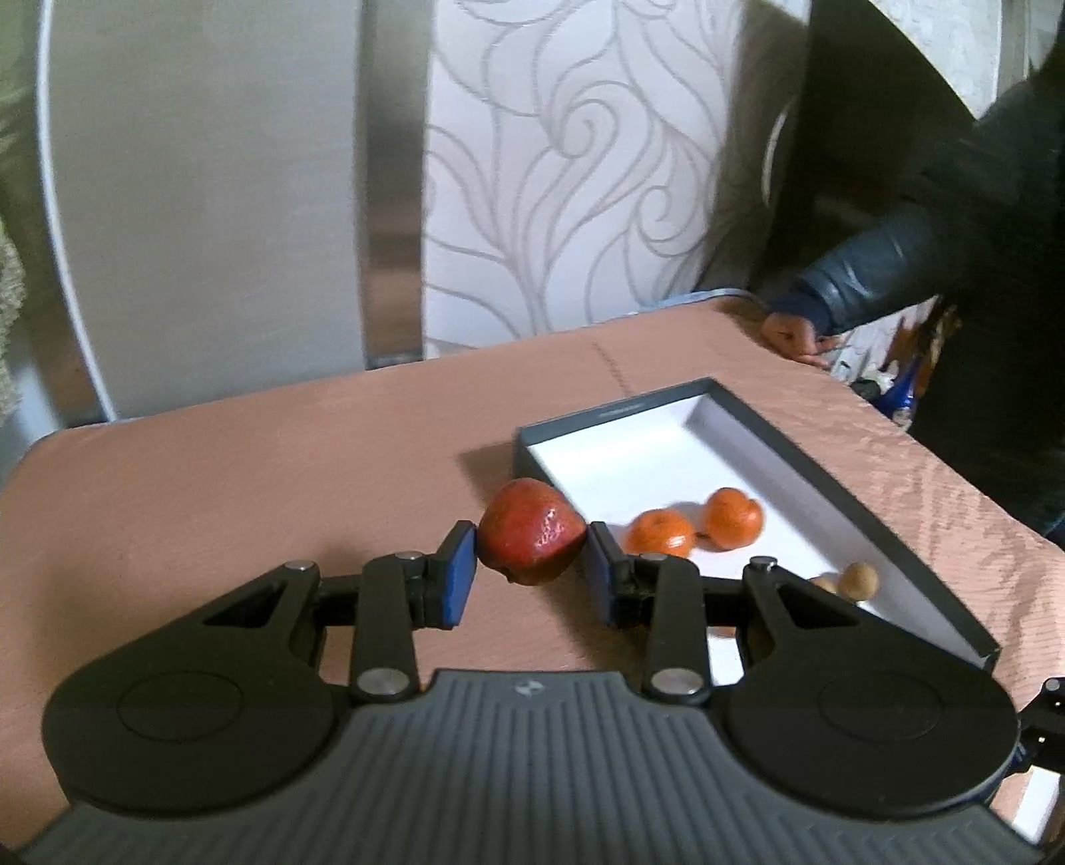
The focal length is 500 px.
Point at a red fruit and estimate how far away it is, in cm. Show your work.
Location: (532, 531)
Edge pixels: (503, 574), (559, 491)
Size in pixels = sqrt((559 - 503)^2 + (574 - 491)^2) = 100 px
Real size: about 3.0 cm
Depth = focal length * real size / size in pixels = 500 * 3.0 / 100 = 15.0 cm
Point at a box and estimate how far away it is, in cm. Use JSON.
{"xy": [859, 510], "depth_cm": 27.3}
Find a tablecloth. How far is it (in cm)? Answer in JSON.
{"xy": [265, 480], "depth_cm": 29.5}
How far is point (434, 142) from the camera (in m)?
0.424
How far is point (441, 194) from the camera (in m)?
0.461
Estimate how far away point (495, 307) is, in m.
0.573
